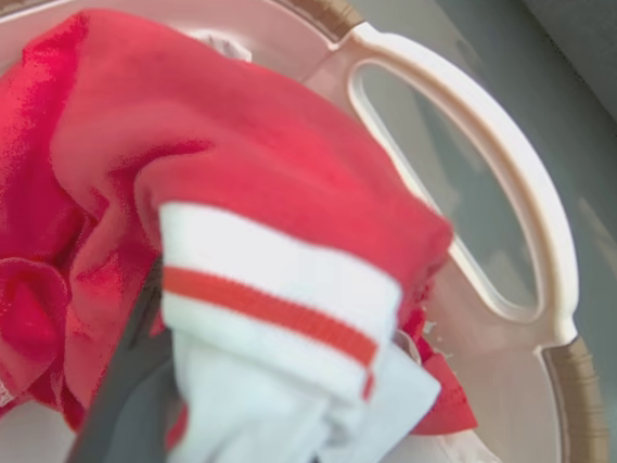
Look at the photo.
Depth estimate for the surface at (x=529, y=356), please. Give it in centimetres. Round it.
18 cm
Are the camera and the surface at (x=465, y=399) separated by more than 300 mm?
no
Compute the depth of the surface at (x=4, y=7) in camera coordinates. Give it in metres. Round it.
0.13 m
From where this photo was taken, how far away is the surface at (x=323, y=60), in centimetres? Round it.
18 cm
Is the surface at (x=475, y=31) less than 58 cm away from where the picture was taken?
yes
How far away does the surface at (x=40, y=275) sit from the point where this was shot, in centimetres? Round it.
14 cm
